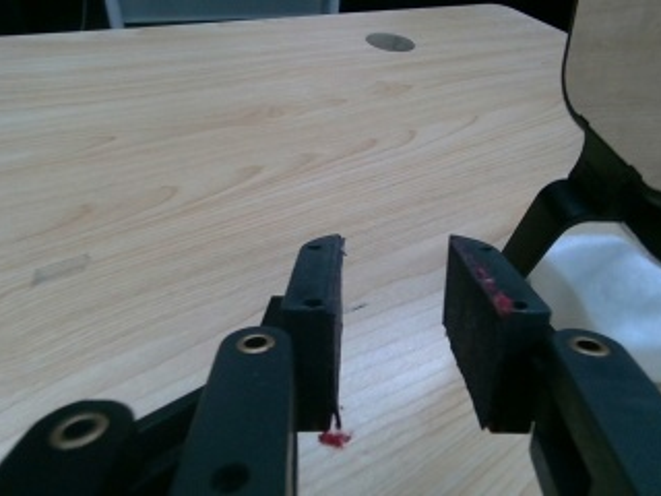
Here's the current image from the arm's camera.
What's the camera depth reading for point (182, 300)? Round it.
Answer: about 8 in
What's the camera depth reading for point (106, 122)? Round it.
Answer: about 11 in
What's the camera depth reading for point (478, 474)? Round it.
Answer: about 6 in
